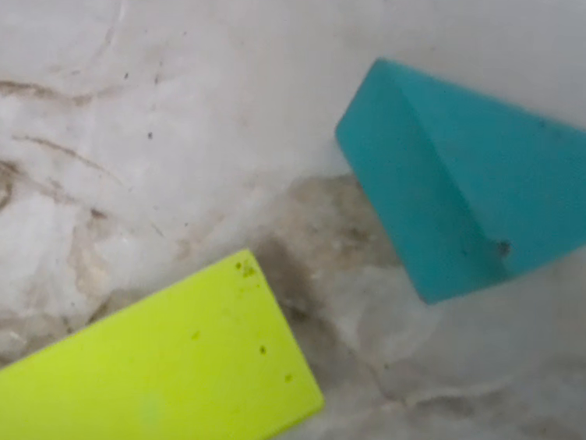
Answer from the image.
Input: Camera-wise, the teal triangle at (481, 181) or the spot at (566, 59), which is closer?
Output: Between the teal triangle at (481, 181) and the spot at (566, 59), the lens is nearest to the teal triangle at (481, 181).
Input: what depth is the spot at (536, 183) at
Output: The spot at (536, 183) has a depth from the camera of 9.8 cm.
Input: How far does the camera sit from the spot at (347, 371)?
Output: From where the picture was taken, the spot at (347, 371) is about 11.1 cm away.
